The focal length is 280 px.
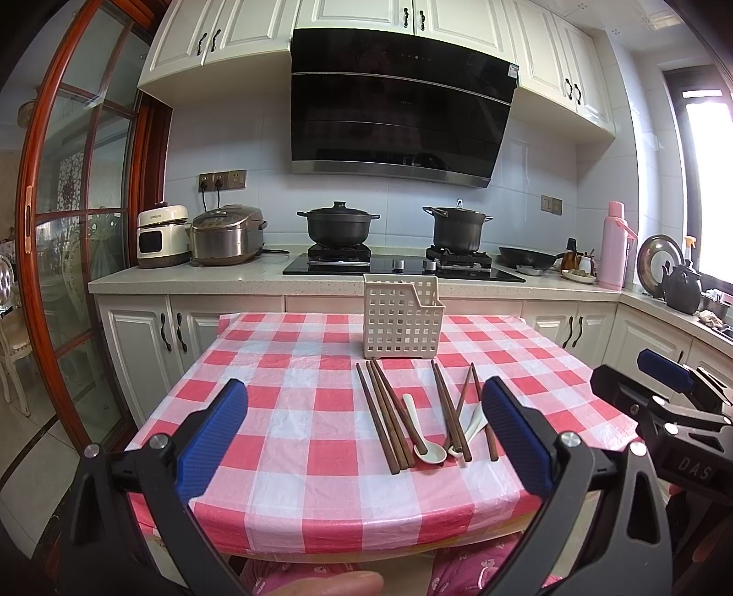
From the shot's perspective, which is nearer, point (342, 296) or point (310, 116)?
point (342, 296)

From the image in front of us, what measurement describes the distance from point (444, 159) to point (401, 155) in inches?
7.55

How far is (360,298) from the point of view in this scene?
76.4cm

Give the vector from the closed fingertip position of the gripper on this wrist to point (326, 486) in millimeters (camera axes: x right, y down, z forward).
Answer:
(-40, 156, 116)

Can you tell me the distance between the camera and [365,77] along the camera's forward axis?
81.9cm

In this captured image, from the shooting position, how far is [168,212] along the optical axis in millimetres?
866

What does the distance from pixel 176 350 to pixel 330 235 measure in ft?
2.134

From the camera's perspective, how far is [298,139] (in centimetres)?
99.8

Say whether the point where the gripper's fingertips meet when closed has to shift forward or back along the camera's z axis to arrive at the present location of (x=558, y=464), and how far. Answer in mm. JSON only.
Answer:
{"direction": "back", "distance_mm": 72}

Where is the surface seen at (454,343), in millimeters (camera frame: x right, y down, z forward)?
(199, 93, 611)

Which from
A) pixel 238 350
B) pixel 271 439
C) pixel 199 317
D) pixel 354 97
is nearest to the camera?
pixel 271 439

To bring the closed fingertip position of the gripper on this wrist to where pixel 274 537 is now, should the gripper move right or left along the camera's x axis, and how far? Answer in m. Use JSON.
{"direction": "left", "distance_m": 0.087}

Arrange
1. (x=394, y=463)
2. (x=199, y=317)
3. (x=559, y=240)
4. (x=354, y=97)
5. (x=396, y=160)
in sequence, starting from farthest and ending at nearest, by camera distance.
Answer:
(x=559, y=240), (x=396, y=160), (x=354, y=97), (x=199, y=317), (x=394, y=463)

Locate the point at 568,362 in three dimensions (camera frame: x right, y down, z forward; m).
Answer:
(0.448, 0.134, 0.498)

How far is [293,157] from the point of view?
1.057 meters

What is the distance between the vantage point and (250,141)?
43.98 inches

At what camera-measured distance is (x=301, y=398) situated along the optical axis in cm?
39.4

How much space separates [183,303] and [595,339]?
5.156 feet

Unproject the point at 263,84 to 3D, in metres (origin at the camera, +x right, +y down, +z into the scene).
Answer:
(-0.467, -0.994, 0.947)

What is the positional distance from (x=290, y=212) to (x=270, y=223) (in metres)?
0.112

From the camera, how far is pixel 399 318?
1.658ft

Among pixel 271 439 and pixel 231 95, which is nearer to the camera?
pixel 271 439

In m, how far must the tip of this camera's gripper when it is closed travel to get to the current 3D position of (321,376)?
0.350

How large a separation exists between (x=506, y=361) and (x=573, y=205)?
1.473 meters

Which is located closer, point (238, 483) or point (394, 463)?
point (238, 483)

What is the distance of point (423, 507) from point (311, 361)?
0.341 meters

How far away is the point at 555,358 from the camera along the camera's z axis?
0.519m
